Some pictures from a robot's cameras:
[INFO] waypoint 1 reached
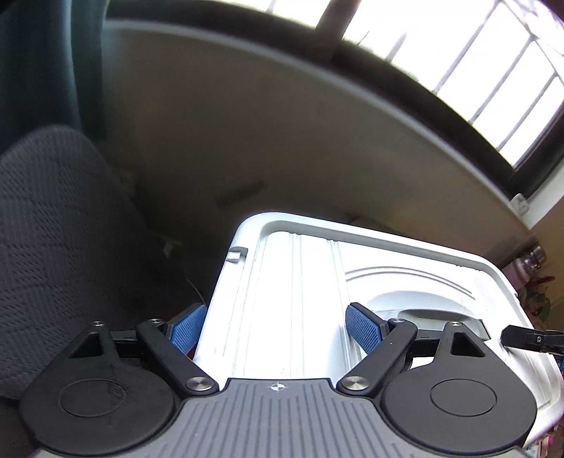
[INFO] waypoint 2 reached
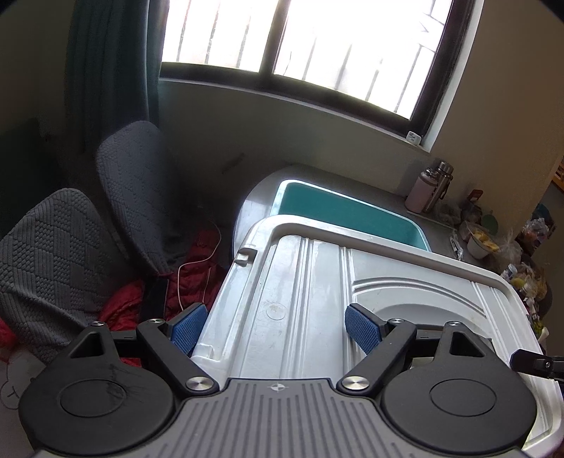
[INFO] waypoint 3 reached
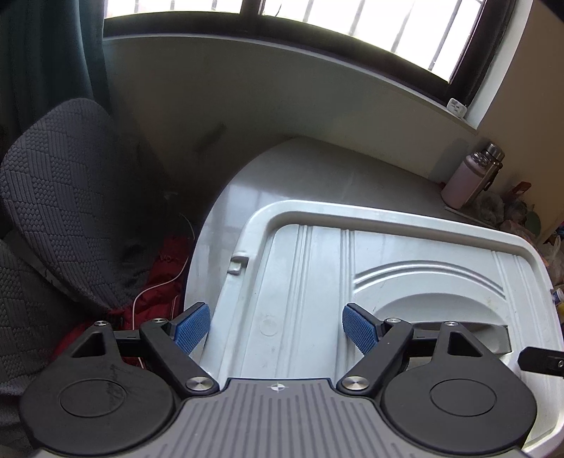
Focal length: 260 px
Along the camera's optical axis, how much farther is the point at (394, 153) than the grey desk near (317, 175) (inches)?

4.5 inches

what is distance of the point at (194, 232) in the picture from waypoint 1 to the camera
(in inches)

29.0 inches

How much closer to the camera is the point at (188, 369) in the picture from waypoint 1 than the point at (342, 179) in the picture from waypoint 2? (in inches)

38.9 inches

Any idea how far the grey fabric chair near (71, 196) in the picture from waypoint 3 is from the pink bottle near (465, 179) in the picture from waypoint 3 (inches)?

40.3 inches

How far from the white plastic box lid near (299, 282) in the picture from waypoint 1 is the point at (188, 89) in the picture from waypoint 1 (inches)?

18.3 inches

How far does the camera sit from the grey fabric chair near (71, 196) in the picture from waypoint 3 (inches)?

17.3 inches

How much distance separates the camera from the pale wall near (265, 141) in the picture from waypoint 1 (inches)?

20.5 inches

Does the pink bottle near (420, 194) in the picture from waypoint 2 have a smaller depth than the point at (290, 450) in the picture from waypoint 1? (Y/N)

N

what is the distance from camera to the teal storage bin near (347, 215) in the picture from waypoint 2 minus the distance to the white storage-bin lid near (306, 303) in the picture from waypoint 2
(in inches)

15.3 inches

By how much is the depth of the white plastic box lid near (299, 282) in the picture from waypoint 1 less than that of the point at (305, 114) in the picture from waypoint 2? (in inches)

29.8 inches

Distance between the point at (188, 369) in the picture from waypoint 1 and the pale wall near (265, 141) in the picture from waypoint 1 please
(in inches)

20.3 inches

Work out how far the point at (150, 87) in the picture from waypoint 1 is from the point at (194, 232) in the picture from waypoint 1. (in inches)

16.7 inches

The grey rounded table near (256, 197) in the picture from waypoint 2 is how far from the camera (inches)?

31.4 inches

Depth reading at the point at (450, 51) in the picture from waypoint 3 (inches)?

22.1 inches

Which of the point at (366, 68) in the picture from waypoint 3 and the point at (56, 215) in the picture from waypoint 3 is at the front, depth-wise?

the point at (56, 215) in the picture from waypoint 3

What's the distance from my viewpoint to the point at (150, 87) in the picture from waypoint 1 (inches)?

16.8 inches

